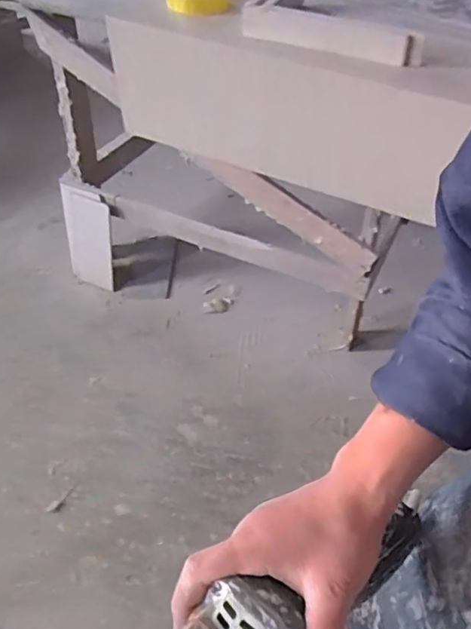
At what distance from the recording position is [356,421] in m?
1.542

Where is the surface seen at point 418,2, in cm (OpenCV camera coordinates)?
(39.8, -67.2, 122.1)

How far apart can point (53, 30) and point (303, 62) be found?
72.0 centimetres

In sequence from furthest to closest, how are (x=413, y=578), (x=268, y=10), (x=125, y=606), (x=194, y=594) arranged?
1. (x=125, y=606)
2. (x=268, y=10)
3. (x=413, y=578)
4. (x=194, y=594)

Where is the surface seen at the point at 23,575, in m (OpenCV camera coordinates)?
(-0.456, 0.568, 1.261)

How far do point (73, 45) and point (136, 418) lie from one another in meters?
0.960

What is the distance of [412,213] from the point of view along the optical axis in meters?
1.117

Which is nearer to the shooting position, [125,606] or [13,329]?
[125,606]

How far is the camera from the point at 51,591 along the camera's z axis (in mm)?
1221

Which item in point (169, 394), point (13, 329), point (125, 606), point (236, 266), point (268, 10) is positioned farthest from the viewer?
point (236, 266)

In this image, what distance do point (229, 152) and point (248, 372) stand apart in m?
0.715

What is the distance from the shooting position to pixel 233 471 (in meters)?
1.433

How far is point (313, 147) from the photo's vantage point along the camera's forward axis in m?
1.118

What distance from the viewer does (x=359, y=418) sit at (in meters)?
1.553

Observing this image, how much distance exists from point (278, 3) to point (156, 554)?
116.9cm

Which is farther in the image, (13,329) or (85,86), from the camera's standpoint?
(13,329)

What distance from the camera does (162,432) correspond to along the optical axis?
5.005 feet

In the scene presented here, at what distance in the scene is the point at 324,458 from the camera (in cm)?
142.5

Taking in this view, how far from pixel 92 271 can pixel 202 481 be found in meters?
0.870

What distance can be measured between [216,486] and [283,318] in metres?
0.629

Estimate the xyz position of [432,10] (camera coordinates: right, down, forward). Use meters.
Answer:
(0.415, -0.637, 1.185)

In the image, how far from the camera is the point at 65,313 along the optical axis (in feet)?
6.092

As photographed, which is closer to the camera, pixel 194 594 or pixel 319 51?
pixel 194 594
